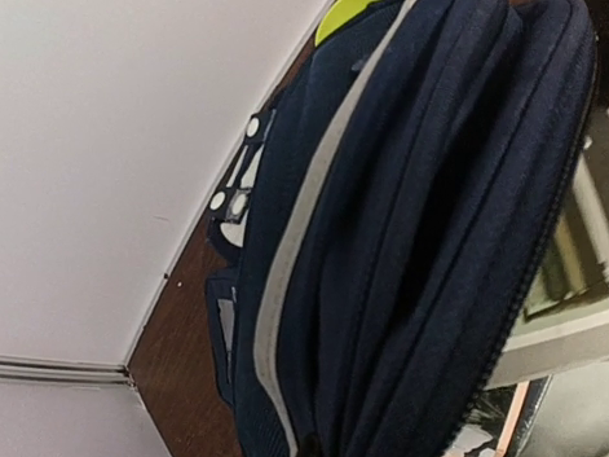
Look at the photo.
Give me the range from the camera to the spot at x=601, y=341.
Roughly 14.2cm from the viewpoint.

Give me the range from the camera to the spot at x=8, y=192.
Roughly 46.0cm from the viewpoint.

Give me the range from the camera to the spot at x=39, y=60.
Roughly 40.8cm from the viewpoint.

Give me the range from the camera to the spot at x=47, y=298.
Roughly 56.1cm from the viewpoint.

